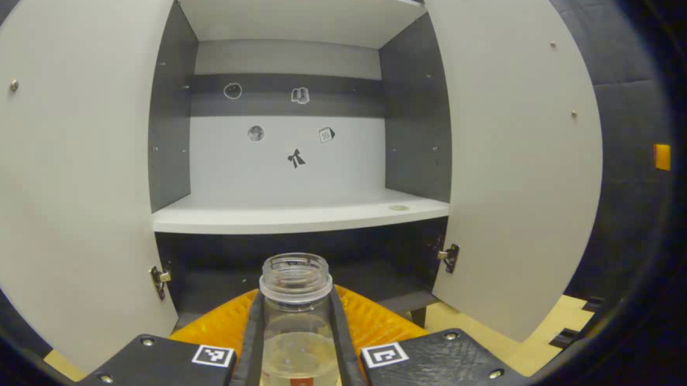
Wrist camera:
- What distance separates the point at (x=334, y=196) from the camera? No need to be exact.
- The point at (x=334, y=196) sits about 0.65 metres away.
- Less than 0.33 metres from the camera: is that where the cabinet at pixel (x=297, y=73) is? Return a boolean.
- false
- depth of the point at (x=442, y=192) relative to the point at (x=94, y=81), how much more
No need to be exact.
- 0.35 metres farther.
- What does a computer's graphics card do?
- It processes and renders images so they can be shown on a display.
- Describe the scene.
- A wide-angle view shows an open cabinet with white doors, dark side panels and a white shelf. Several small stickers are on its back panel. In the foreground, black gripper fingers hold a clear, open container with some liquid in it.
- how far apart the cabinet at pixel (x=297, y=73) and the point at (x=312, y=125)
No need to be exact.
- It comes to 0.17 metres.
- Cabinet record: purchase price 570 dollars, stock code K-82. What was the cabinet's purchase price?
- The cabinet's purchase price was 570 dollars.
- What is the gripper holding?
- A clear, open bottle or jar
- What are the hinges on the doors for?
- They attach the doors to the cabinet and let them swing open and shut.
